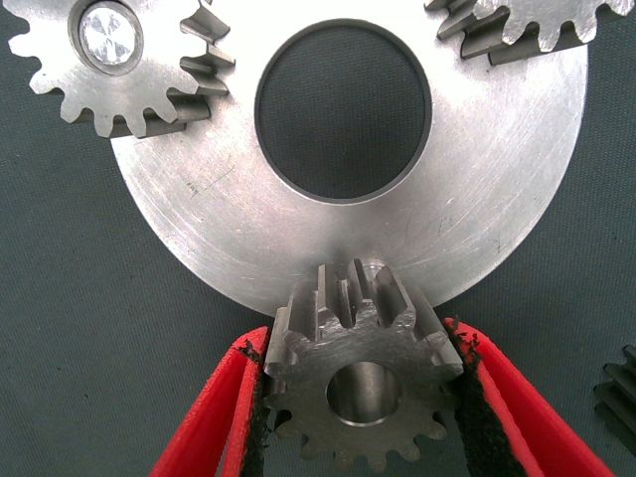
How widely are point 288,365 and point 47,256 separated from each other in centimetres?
10.6

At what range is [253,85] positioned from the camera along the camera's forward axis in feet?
0.348

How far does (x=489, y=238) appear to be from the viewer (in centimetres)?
12.1

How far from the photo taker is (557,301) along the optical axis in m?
0.136

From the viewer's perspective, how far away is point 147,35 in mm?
80

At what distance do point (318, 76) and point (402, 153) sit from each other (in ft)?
0.111

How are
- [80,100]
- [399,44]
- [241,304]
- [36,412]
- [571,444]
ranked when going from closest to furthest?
[571,444] → [80,100] → [399,44] → [241,304] → [36,412]

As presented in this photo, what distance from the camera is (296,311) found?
0.081 m

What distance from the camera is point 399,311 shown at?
0.074 m

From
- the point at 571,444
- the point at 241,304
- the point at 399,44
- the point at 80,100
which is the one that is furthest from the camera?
the point at 241,304

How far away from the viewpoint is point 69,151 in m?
0.119

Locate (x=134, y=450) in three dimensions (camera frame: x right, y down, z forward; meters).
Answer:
(-0.080, 0.092, 0.159)

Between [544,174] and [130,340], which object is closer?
[544,174]

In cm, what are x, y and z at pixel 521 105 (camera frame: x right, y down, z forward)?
(5.6, -3.6, 10.8)

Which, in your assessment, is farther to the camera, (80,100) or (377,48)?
(377,48)

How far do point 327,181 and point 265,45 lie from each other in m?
0.042

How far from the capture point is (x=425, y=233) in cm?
12.0

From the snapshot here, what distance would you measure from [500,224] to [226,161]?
86 millimetres

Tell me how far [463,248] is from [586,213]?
44mm

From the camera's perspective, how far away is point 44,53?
8.0 cm

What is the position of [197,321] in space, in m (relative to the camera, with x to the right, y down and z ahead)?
(-0.046, 0.032, 0.138)

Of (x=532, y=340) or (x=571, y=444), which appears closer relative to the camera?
(x=571, y=444)

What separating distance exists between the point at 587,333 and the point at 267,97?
14.1 centimetres
